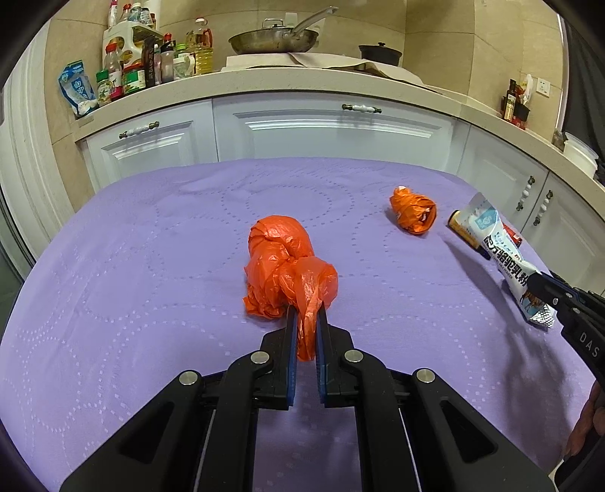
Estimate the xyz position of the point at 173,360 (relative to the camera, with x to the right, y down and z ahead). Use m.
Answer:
(-0.090, 0.071, 0.127)

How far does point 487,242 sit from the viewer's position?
16.9cm

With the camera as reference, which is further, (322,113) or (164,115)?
(322,113)

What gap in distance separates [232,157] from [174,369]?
1.874 ft

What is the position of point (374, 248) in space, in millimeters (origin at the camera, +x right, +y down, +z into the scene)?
(66, -6, 218)

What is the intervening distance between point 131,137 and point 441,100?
3.039ft

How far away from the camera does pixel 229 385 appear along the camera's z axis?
0.061 metres

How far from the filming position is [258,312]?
14.9 centimetres

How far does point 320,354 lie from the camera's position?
0.081 metres

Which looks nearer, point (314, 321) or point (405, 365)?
point (314, 321)

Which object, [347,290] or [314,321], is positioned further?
[347,290]

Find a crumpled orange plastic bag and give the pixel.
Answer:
(289, 265)

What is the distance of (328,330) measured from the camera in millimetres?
94

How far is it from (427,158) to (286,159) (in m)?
0.611

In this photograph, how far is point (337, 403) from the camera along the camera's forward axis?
6.4 centimetres

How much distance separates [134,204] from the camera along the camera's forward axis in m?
0.272

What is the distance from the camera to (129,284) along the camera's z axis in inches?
6.65

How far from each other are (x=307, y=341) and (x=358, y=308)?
0.074 m
